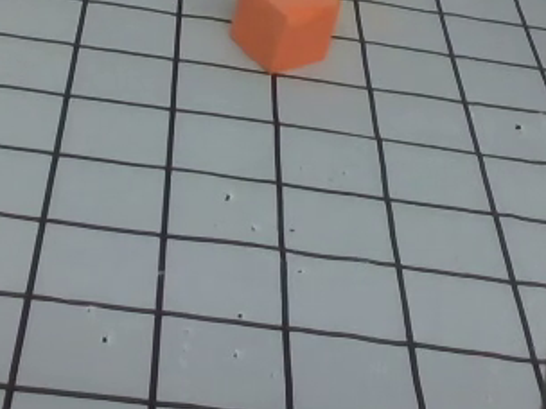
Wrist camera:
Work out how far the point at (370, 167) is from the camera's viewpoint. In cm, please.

Around 49.0 cm

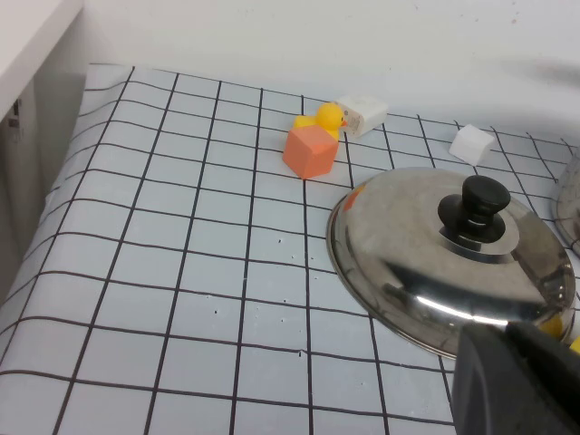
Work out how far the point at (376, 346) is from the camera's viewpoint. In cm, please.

Around 38.3 cm

